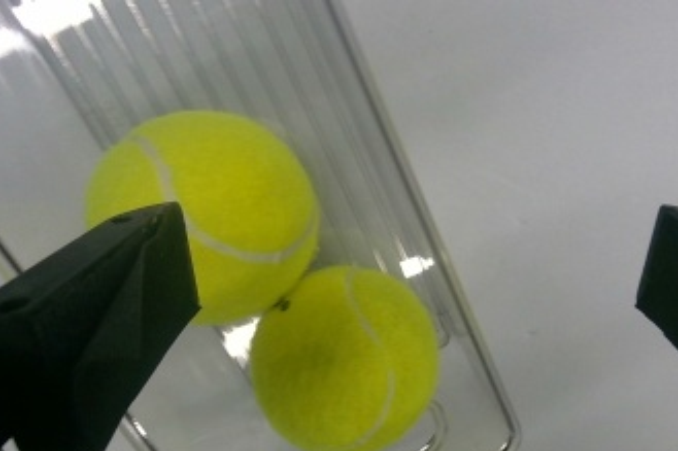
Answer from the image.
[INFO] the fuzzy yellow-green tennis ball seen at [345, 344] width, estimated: 6 cm
